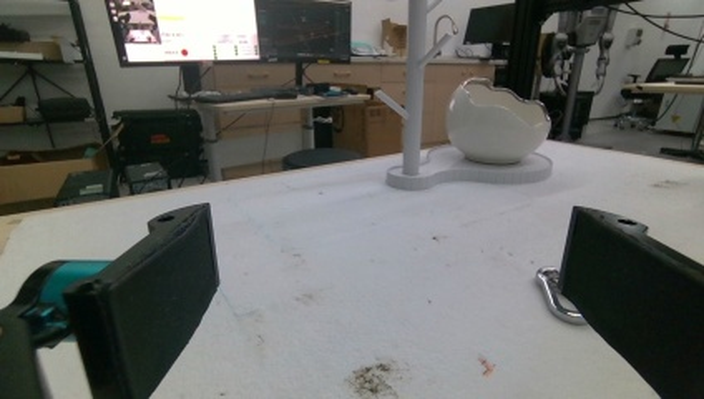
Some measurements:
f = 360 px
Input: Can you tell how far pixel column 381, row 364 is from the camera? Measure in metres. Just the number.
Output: 0.17
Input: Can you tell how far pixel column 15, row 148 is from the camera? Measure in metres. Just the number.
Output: 2.34
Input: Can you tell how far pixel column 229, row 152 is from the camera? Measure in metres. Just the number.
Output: 1.97
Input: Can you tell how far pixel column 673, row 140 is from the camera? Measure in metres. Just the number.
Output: 3.74
